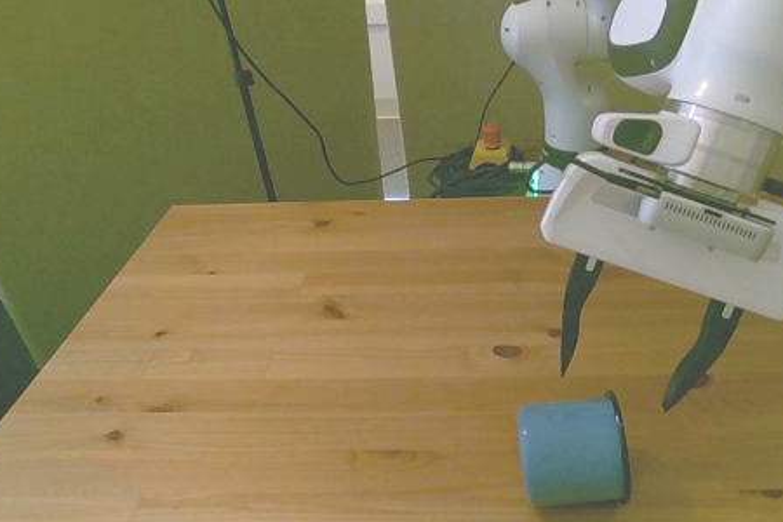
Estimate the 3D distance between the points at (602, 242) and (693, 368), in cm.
12.2
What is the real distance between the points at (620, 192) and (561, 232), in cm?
5.2
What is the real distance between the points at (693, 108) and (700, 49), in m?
0.042
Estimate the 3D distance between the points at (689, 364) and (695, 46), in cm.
23.5
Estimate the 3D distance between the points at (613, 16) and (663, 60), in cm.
8.2
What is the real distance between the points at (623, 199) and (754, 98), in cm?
11.0
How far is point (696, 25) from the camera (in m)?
0.477
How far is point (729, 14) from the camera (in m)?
0.453
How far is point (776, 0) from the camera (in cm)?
43.9
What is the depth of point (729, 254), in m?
0.498
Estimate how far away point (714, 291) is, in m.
0.506
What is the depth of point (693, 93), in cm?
46.8
